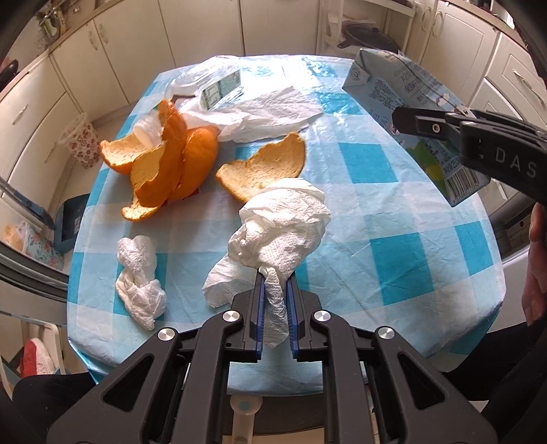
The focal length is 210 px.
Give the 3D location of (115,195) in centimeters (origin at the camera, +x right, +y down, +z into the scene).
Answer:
(-17.2, -2.9, 18.4)

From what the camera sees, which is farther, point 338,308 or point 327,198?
point 327,198

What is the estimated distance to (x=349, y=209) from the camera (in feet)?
0.57

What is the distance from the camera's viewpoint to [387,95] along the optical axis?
109 mm

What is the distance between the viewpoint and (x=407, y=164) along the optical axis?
0.647ft

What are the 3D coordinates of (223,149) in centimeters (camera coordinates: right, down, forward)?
(-5.1, -7.6, 20.7)

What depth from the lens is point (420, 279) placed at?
0.462 feet

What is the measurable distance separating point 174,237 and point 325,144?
0.575 ft

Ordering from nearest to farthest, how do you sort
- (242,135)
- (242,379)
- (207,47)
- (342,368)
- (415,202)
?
(342,368) < (242,379) < (415,202) < (242,135) < (207,47)

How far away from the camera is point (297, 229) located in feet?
0.39

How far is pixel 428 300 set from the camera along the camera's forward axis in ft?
0.43

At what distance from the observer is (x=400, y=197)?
0.584 feet

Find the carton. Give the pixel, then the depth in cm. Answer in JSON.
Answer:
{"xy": [403, 85], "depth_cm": 9.7}

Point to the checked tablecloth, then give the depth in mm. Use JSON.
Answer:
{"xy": [376, 212], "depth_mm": 172}

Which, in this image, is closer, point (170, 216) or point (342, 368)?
point (342, 368)

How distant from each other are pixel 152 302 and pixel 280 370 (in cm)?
10.1

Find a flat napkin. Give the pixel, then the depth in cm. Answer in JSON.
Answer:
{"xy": [270, 113], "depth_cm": 22.8}

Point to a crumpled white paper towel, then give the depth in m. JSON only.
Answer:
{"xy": [284, 222], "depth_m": 0.117}

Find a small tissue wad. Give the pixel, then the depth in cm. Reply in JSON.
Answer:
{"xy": [140, 277], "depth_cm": 13.1}

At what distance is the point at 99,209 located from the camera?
177 millimetres

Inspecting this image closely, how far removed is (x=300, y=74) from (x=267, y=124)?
16.2 centimetres

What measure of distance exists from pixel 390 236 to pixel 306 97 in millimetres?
200
